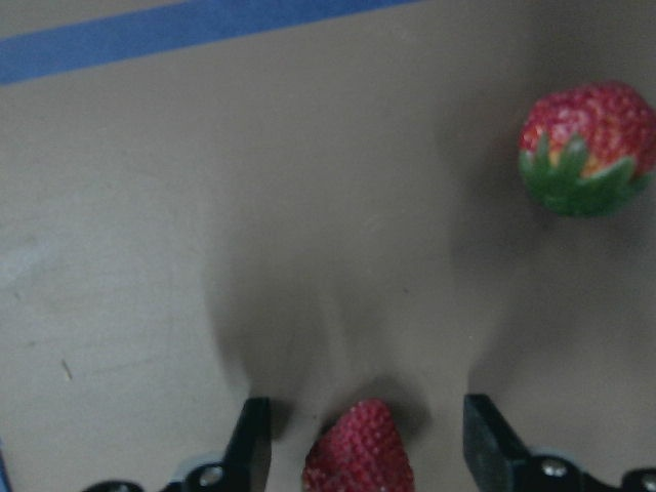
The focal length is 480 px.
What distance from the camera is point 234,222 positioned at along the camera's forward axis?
129 millimetres

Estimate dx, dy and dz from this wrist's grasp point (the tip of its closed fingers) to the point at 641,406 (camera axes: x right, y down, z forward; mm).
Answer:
(95, -3, 2)

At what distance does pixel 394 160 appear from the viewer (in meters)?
0.128

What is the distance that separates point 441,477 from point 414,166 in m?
0.107

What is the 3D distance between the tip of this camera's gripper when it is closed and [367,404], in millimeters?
17

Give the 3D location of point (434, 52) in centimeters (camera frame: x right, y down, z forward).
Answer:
(2.7, -5.0, 12.1)

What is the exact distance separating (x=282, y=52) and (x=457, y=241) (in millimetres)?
70

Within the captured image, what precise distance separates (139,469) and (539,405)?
131 mm

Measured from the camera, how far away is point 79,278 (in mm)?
129

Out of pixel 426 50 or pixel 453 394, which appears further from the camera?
pixel 453 394

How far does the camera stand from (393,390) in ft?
0.492

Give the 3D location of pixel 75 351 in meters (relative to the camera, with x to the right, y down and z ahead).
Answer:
(-0.072, 0.029, 0.135)

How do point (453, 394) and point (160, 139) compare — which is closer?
point (160, 139)

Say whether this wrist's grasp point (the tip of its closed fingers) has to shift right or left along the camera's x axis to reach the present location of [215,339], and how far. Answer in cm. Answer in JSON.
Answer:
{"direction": "left", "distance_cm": 4.5}

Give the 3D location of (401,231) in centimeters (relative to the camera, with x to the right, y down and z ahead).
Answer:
(2.0, -0.5, 13.5)

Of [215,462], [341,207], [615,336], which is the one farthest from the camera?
[615,336]

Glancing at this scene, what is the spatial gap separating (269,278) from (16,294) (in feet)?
0.223

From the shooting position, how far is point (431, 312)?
0.470 ft

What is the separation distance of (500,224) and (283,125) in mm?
68

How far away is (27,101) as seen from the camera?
115 millimetres

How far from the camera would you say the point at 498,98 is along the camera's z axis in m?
0.126

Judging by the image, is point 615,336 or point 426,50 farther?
point 615,336

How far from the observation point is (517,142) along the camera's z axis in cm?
13.0

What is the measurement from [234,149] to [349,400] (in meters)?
0.084

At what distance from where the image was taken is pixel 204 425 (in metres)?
0.147

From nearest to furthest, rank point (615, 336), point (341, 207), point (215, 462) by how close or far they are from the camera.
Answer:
point (215, 462), point (341, 207), point (615, 336)
